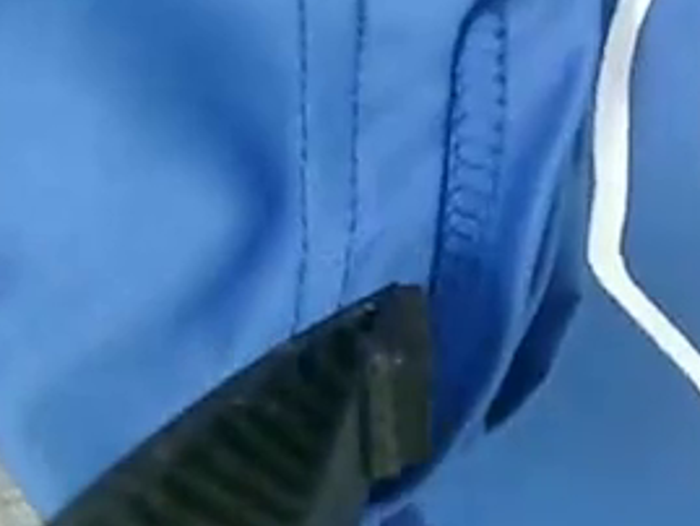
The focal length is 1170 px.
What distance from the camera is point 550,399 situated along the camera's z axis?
0.496 ft

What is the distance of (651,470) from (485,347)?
3.5 cm

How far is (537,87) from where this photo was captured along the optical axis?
12.6 centimetres

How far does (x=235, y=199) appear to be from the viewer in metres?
0.13

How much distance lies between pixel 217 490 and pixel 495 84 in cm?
5.1

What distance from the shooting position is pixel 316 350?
121mm

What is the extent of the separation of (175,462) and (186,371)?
0.04 meters

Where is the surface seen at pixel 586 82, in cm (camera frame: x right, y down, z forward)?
(2.6, -2.0, 12.6)

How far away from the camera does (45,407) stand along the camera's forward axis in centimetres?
14.6

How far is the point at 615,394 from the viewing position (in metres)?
0.15

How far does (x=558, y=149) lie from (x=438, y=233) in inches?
0.65

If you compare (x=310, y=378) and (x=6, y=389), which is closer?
(x=310, y=378)

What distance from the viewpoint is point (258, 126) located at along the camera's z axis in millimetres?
130

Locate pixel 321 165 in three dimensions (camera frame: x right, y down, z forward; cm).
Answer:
(-0.3, -1.1, 13.1)

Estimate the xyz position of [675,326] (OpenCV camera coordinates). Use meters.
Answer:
(0.043, 0.009, 0.154)

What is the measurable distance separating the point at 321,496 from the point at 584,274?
2.23 inches

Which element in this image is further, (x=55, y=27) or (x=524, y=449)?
(x=524, y=449)

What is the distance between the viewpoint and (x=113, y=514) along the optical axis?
98mm

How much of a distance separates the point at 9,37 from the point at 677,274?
0.09 metres

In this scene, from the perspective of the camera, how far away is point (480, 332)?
137 millimetres
